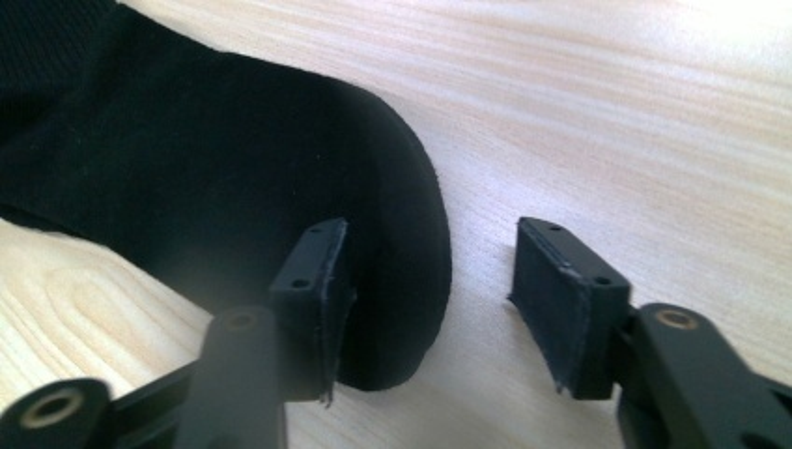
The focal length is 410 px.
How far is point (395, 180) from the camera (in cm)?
10.7
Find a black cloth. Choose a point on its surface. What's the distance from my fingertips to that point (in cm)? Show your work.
Where the fingertips would meet: pixel (427, 247), depth ≈ 11.2 cm
Black cloth: pixel (185, 150), depth ≈ 13.4 cm
Forward = object depth − fingertip depth = 13.4 − 11.2 = 2.2 cm
Right of the fingertips ≈ -7.8 cm
Down from the fingertips ≈ -3.1 cm
Straight-line distance = √(forward² + right² + down²) = √(2.2² + (-7.8)² + (-3.1)²) = 8.7 cm
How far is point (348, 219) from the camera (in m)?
0.105
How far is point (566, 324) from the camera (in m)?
0.074
